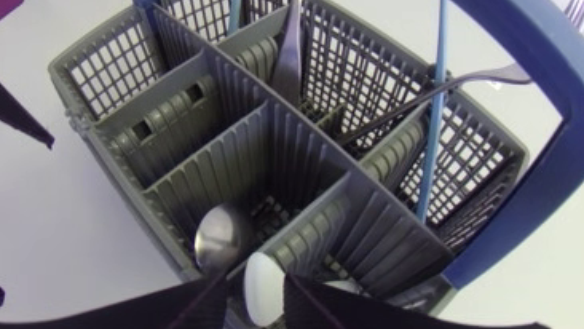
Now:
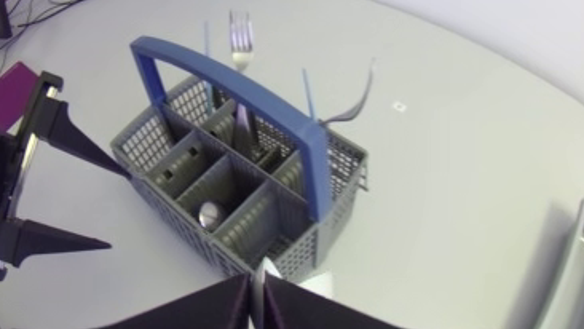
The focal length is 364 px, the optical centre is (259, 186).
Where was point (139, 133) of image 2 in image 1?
[105, 52]
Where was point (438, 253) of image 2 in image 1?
[536, 306]
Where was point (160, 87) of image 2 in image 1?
out of view
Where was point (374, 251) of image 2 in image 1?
[460, 297]
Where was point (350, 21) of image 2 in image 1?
out of view
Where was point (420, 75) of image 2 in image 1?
hidden
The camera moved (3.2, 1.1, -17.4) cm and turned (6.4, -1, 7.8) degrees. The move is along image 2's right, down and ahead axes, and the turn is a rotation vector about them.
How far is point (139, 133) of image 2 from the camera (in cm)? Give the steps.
Same point in image 1: (105, 52)
Lens distortion: too large to triangulate
Depth by eye ≈ 39.0 cm
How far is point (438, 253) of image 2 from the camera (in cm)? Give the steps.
Same point in image 1: (536, 306)
Lens distortion: too large to triangulate
Depth by eye ≈ 37.2 cm
